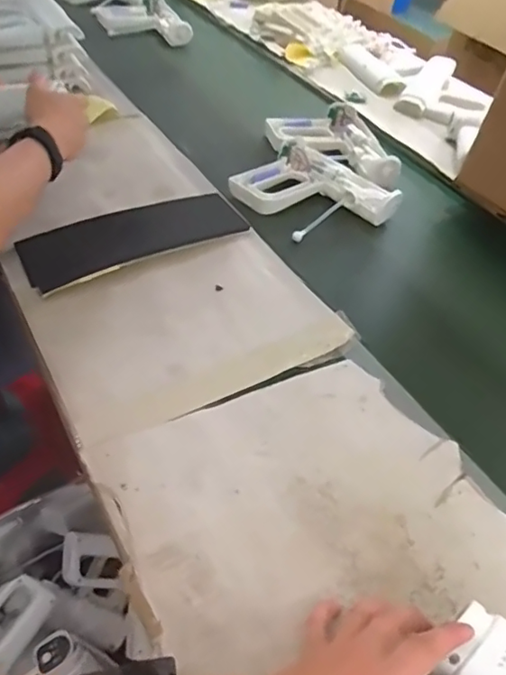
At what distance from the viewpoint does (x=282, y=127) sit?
40.61 inches

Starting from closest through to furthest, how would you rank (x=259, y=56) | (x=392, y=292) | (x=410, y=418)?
(x=410, y=418) < (x=392, y=292) < (x=259, y=56)

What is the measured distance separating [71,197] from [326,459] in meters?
0.535

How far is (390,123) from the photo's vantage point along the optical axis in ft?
3.814

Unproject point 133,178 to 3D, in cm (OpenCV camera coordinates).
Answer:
(-18.6, -24.7, 84.1)

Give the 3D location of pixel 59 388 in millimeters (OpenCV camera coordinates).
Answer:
(-204, 54, 559)

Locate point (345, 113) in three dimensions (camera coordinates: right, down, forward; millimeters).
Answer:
(175, -426, 1062)

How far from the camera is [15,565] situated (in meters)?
0.903

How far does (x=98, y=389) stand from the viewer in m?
0.571

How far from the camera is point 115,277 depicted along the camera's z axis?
684mm

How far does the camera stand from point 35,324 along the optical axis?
1.961 feet

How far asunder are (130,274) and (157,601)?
0.403 meters

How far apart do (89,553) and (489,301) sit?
29.92 inches

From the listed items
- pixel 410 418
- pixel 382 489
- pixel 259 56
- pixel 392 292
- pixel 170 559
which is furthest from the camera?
pixel 259 56

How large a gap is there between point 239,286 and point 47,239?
279 mm

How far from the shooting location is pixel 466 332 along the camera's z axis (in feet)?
2.722

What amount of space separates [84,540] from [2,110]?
67.9 centimetres

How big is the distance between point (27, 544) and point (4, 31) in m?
0.960

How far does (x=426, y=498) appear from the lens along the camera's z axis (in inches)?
20.37

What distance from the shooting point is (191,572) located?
0.451 m

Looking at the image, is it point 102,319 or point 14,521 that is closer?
point 102,319

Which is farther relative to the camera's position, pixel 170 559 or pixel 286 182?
pixel 286 182

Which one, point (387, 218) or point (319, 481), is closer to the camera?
point (319, 481)
